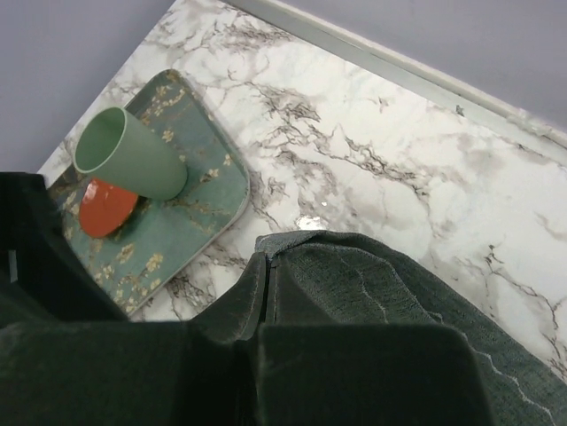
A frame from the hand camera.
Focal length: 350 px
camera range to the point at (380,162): 0.32 metres
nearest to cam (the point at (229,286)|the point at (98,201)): the point at (229,286)
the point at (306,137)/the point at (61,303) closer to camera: the point at (61,303)
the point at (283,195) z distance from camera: 0.36 metres
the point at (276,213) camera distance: 0.36 metres
